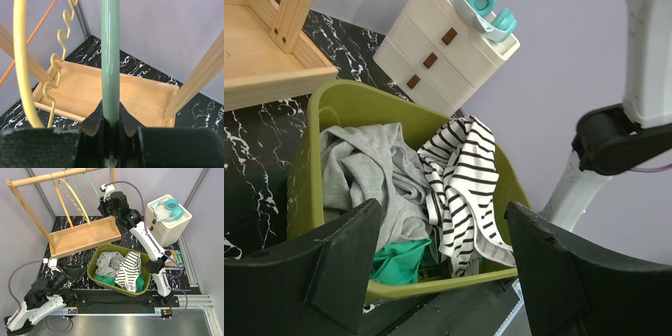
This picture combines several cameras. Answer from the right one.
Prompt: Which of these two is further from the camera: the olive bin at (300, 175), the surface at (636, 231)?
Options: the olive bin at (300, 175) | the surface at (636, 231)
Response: the surface at (636, 231)

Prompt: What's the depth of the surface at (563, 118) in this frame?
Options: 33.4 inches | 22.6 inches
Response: 33.4 inches

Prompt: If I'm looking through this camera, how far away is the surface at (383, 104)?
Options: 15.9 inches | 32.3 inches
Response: 15.9 inches

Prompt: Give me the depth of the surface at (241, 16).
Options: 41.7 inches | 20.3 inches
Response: 20.3 inches

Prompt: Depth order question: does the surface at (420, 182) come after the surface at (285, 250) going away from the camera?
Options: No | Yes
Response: Yes

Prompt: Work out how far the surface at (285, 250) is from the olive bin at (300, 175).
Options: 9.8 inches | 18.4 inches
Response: 9.8 inches

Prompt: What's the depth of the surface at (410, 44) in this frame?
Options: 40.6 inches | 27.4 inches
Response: 27.4 inches

